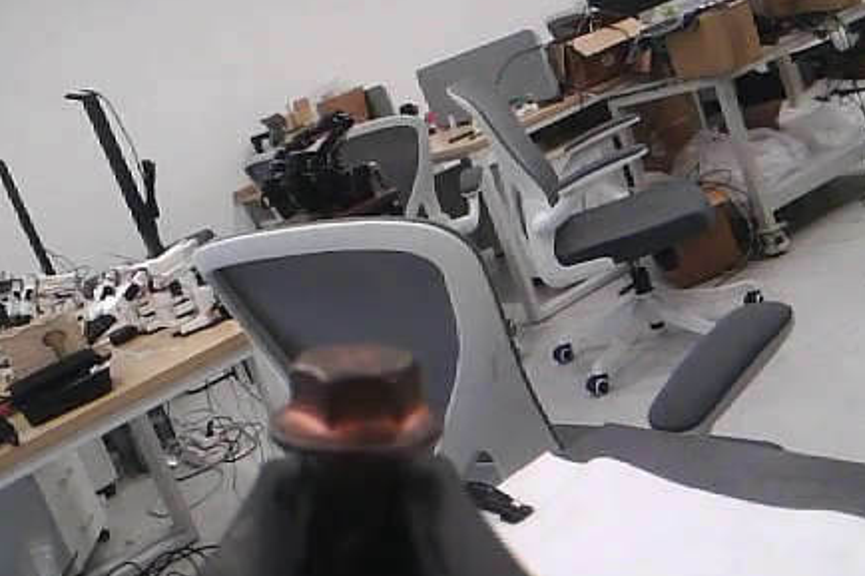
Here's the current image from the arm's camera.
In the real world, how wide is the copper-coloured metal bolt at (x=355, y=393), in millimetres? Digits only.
15
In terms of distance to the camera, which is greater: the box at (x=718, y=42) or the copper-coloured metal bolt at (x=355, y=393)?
box
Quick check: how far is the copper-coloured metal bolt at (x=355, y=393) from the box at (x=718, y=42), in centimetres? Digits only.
333.8
